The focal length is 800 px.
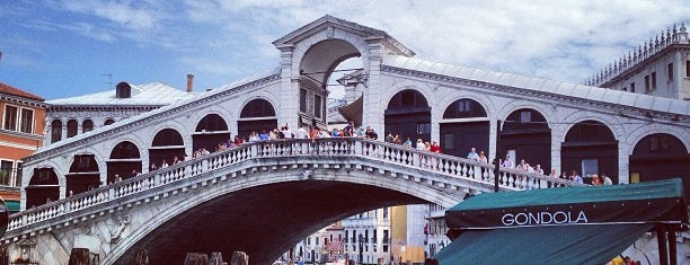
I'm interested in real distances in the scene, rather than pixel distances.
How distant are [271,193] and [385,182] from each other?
613 cm

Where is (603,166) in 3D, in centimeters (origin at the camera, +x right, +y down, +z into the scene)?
(922, 121, 2841)

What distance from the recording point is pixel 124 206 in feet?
101

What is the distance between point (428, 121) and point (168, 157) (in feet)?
38.8

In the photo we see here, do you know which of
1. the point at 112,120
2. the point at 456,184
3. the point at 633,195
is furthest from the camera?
the point at 112,120

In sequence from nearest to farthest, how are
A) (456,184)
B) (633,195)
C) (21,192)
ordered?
(633,195), (456,184), (21,192)

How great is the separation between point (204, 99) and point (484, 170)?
46.2ft

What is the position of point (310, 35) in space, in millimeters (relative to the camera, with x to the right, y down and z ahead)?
(-1409, -3974, 32656)

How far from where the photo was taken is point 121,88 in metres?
50.5

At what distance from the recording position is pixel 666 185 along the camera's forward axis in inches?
435

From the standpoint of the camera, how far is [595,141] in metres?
28.5

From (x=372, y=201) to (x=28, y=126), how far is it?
17310mm

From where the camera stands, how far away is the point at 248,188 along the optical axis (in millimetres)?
29781

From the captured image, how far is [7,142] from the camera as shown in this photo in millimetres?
37656

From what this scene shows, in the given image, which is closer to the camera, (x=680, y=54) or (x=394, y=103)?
(x=394, y=103)

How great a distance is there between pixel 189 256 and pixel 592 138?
1924 centimetres

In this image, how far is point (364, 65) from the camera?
3216 centimetres

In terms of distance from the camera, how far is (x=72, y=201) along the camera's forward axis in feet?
103

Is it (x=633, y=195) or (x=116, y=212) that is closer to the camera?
(x=633, y=195)

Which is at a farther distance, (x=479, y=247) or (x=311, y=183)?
(x=311, y=183)

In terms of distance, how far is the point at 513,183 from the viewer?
81.5 feet

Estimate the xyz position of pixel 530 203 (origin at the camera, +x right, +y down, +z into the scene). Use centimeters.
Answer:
(287, 110, 1235)

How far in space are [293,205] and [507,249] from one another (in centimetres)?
2449
